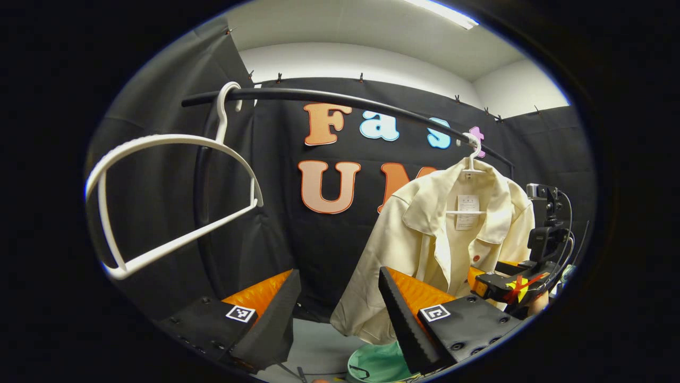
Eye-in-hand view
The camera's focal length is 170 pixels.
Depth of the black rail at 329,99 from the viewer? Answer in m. 0.200 m
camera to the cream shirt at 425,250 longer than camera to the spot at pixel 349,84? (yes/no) no
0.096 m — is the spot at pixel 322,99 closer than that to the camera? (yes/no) no
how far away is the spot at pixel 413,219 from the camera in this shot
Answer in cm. 30.9 cm
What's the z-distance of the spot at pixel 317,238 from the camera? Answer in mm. 974 mm
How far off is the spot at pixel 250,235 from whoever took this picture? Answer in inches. 31.6 in
